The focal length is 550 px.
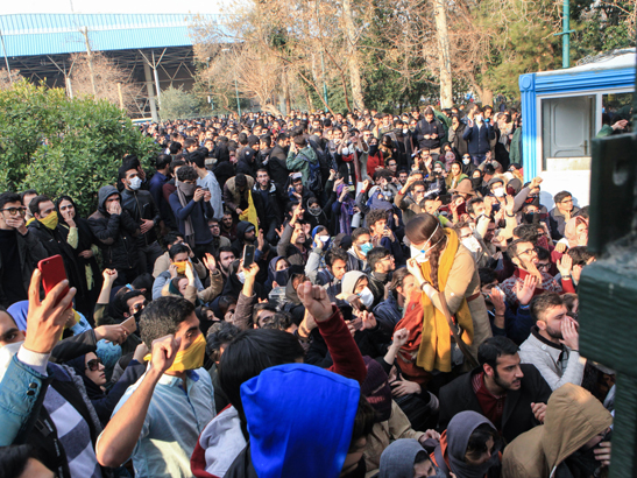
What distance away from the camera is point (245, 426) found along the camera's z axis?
6.56ft

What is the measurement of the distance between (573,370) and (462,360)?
2.53ft

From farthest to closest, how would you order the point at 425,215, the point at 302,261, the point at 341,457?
the point at 302,261
the point at 425,215
the point at 341,457

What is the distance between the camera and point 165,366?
1.92 metres

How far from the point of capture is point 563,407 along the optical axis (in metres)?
2.56

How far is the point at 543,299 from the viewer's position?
12.0 ft

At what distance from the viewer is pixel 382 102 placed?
84.8 ft

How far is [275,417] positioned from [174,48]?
5752cm

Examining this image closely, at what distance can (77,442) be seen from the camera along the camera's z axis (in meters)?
2.27

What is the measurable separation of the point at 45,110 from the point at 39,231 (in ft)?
9.40

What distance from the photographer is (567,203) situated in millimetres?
6823

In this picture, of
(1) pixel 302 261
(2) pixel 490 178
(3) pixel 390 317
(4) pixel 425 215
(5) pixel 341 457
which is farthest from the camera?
(2) pixel 490 178

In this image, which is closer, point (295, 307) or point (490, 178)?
point (295, 307)

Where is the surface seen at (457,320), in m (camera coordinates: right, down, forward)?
(0.92, 0.54, 3.66)

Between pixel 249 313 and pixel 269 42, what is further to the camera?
pixel 269 42

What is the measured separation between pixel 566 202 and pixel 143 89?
5621 cm

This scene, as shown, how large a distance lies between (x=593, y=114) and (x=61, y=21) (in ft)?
176

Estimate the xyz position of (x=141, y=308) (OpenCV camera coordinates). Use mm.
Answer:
(-1401, 548, 4280)

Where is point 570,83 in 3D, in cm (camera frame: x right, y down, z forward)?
(434, -269, 954)

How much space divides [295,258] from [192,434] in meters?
3.89

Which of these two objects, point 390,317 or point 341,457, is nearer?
point 341,457

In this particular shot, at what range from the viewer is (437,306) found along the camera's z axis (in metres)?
3.43

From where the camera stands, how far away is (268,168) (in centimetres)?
953
